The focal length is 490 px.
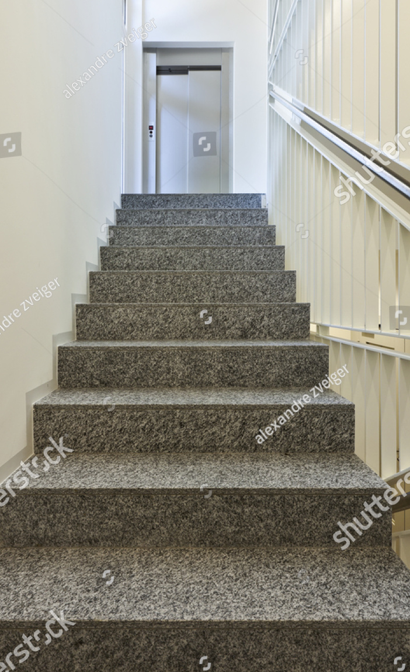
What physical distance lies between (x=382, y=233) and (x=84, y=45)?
5.45 ft

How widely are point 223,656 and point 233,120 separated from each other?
417 cm

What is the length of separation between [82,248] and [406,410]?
1.44 meters

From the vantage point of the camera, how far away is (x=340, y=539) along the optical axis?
1.16m

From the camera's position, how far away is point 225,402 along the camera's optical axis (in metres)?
1.42

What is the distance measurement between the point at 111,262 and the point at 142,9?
2.89 metres

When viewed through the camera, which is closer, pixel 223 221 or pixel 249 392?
pixel 249 392

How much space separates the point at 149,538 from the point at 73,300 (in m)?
1.06

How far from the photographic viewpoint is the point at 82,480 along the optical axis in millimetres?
1201

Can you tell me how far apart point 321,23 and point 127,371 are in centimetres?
144

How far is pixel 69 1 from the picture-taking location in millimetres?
1866

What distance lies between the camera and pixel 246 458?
53.7 inches

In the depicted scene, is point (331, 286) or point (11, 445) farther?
point (331, 286)

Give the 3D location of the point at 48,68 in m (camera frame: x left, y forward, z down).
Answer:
(0.52, 1.60, -0.88)

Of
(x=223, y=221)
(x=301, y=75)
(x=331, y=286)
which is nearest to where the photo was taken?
(x=331, y=286)

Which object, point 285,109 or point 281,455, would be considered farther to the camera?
point 285,109

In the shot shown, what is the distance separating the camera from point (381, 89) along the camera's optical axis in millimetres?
1257

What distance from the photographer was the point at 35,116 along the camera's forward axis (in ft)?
4.82

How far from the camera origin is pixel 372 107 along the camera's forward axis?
1332mm

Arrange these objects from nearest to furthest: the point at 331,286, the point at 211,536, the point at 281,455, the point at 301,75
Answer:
1. the point at 211,536
2. the point at 281,455
3. the point at 331,286
4. the point at 301,75

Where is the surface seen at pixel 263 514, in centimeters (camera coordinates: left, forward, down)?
(-14, 117, 43)

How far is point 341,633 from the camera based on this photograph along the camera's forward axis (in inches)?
36.2

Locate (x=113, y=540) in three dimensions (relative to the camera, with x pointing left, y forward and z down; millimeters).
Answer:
(222, 1166, 491)
